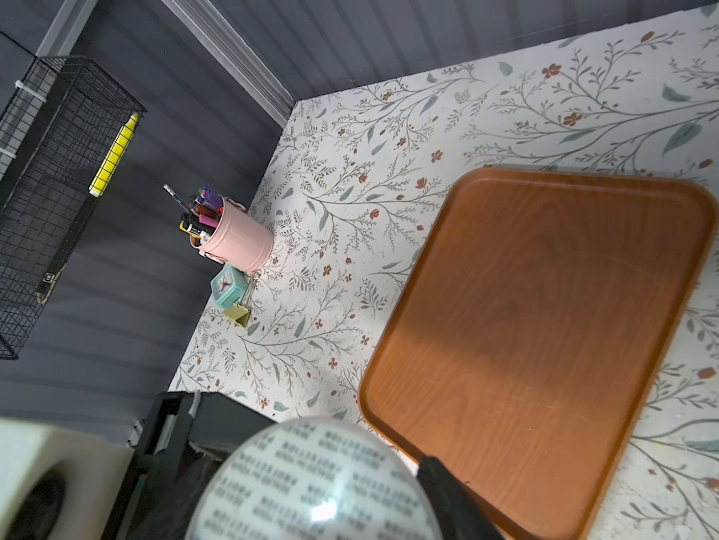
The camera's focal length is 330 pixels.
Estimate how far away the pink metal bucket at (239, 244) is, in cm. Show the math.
Physical size ≈ 10.7 cm
Edge pixels: (216, 227), (268, 258)
Size in pixels = √((268 − 216)² + (258 − 227)²) = 61 px
Distance = focal length × physical size / size in pixels = 330 × 10.7 / 61 = 57.9 cm
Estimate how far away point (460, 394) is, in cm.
32.7
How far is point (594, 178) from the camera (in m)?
0.307
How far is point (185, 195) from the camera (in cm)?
67.1
